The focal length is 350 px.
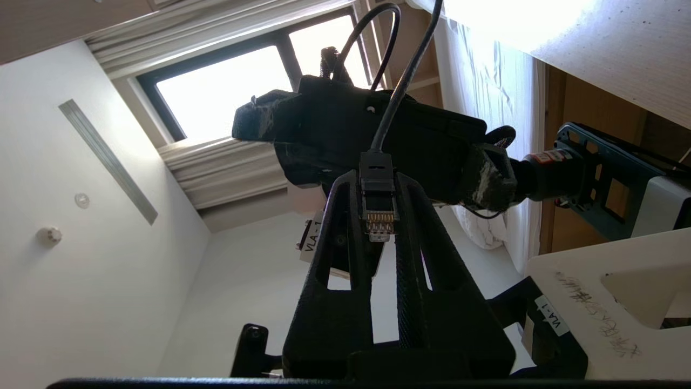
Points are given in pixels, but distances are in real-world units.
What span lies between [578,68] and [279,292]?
2.15m

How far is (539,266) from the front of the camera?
340 millimetres

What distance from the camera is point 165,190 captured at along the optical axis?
2.59 m

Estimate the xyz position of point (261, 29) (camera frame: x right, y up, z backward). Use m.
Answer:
(-0.539, 1.069, -2.248)

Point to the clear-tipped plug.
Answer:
(377,216)

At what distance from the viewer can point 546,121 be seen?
1.33m

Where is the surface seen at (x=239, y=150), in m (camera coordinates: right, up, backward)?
(-0.803, 0.351, -2.687)

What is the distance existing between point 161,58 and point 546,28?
2380 mm

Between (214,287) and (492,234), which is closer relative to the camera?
(492,234)

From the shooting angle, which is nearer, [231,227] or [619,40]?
[619,40]

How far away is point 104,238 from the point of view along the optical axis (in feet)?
6.38

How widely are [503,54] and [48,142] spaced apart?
220.2 cm

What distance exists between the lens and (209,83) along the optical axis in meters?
2.56

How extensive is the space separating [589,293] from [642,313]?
0.06 m

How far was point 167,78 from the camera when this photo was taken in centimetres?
252.1

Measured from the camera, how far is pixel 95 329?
5.751 feet

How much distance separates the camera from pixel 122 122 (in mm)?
2330

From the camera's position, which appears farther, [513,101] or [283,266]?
[283,266]
